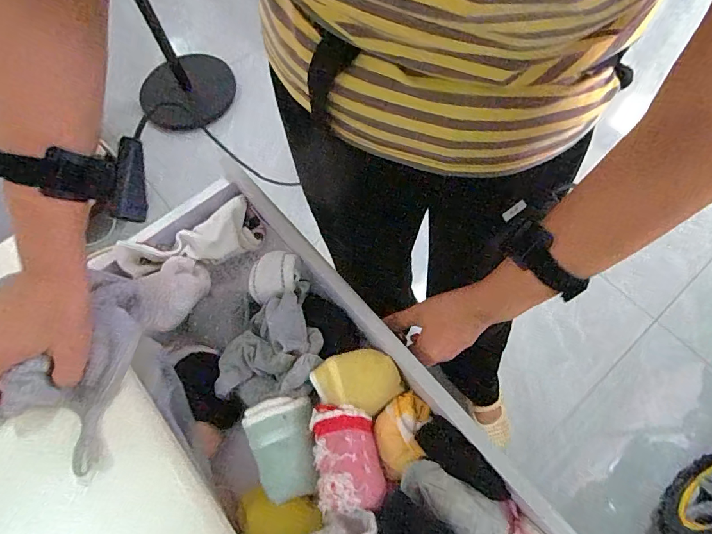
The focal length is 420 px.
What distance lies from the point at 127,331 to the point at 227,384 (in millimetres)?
112

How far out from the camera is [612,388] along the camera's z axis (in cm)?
101.8

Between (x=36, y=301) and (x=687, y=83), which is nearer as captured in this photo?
(x=687, y=83)

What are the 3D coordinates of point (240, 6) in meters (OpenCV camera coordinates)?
(-0.434, -0.972, 1.599)

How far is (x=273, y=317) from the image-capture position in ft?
1.444

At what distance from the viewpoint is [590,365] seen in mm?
1038

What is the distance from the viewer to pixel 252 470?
17.83 inches

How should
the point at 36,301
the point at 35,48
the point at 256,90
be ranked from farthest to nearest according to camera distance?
1. the point at 256,90
2. the point at 36,301
3. the point at 35,48

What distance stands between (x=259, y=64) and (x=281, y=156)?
1.034 feet

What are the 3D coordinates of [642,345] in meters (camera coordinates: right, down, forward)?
(0.738, 0.205, 1.052)

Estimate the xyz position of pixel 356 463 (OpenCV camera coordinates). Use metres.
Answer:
(0.001, 0.181, 0.378)

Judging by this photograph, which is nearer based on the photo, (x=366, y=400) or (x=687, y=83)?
(x=687, y=83)

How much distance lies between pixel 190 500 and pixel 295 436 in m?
0.107

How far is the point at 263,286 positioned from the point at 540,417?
0.842 metres

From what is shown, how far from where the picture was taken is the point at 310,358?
427mm

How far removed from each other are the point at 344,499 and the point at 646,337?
103.8 cm

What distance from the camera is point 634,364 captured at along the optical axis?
103.5cm

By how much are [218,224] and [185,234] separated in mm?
40

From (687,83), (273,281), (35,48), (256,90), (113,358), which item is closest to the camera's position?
(687,83)

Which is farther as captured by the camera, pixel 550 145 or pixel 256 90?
pixel 256 90

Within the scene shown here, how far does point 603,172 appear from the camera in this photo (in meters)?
0.299

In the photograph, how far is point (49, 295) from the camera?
0.336 metres

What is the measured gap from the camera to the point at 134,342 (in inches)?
15.23
